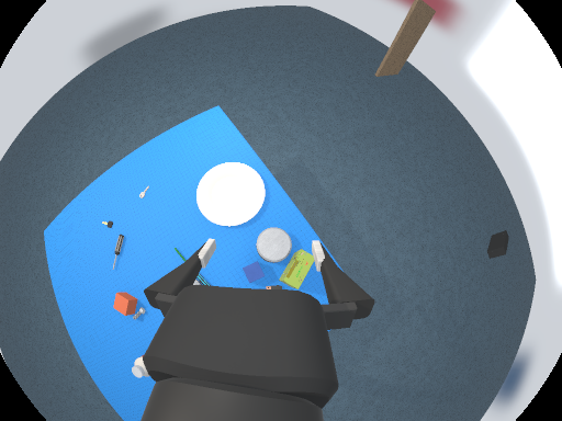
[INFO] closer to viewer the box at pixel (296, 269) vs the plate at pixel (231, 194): box
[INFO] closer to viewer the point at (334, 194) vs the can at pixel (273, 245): can at pixel (273, 245)
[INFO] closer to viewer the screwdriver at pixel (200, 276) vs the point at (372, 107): screwdriver at pixel (200, 276)
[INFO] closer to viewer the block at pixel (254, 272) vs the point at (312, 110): block at pixel (254, 272)
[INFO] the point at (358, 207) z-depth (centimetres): 125.4
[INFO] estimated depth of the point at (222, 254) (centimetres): 46.9
